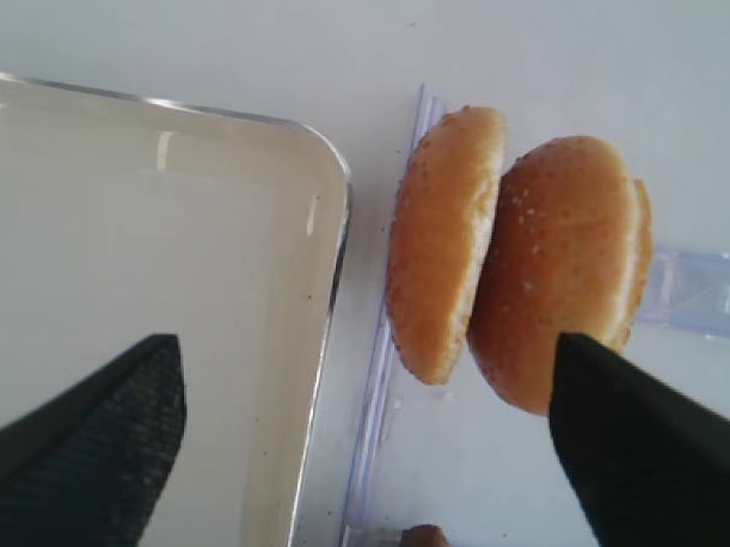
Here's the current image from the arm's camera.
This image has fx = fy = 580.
Question: Point to the tray.
Answer: (164, 223)

Question: If I'm looking through this camera, how far away is the point at (538, 77)? Answer in a sentence.
Answer: The estimated depth of the point at (538, 77) from the camera is 9.6 inches.

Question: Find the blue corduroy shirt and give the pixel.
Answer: I don't see the blue corduroy shirt anywhere in the frame.

Question: I want to know how far the point at (220, 391) is from the camera. Answer in a sentence.
Answer: The distance between the lens and the point at (220, 391) is 10.3 inches.

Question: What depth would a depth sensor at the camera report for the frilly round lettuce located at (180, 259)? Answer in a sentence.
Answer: I can't find the frilly round lettuce in this picture.

